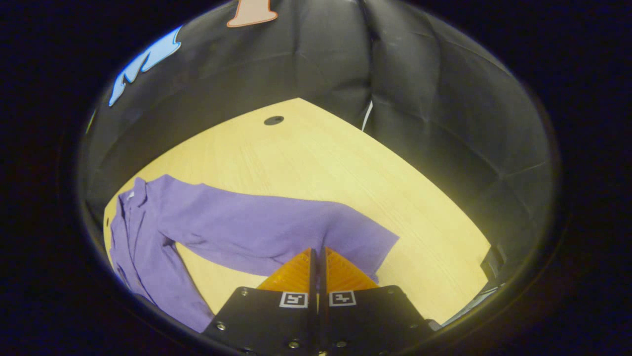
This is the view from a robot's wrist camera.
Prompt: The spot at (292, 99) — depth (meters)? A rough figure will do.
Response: 0.54

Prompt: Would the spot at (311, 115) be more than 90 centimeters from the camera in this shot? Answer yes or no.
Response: no

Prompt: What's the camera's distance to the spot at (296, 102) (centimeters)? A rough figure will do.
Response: 51

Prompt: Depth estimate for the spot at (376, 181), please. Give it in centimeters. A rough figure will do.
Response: 24

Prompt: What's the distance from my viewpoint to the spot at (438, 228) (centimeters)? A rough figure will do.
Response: 17

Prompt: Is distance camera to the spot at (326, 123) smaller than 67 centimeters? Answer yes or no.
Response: yes

